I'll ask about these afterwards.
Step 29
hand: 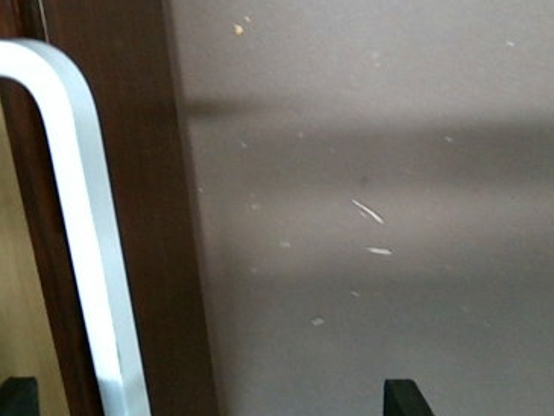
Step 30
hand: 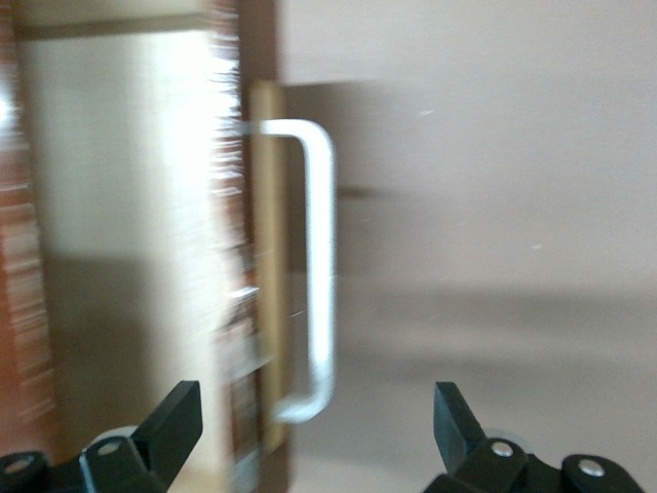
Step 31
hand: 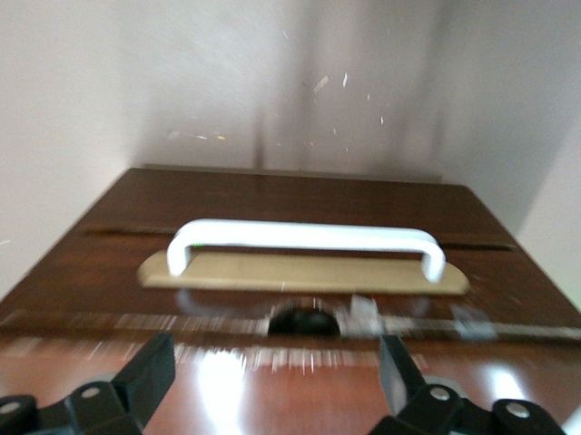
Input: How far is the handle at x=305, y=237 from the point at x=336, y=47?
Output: About 7.1 inches.
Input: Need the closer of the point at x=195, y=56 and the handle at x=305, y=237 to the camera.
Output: The handle at x=305, y=237.
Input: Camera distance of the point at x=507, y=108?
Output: About 12.5 inches.
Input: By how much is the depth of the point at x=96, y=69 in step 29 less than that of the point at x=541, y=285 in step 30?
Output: 5.4 inches.
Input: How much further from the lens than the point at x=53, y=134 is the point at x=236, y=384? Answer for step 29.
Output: About 7.9 inches.
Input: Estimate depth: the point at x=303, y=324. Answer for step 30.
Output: About 15.2 inches.
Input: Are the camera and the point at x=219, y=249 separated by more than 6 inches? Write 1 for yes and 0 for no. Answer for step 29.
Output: 1
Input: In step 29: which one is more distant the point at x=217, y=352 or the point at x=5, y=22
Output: The point at x=217, y=352.
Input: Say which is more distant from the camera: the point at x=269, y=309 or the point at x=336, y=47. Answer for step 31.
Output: The point at x=336, y=47.
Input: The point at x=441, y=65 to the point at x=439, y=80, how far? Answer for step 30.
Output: About 0.5 inches.
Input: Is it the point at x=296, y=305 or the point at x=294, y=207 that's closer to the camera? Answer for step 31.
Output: The point at x=296, y=305.
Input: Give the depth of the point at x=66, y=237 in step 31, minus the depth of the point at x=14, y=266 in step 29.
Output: 3.4 inches.
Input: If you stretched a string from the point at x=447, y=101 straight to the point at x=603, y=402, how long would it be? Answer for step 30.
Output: About 11.2 inches.
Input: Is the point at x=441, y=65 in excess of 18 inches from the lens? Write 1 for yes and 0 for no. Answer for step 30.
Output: 0
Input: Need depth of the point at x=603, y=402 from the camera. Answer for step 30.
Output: About 13.1 inches.
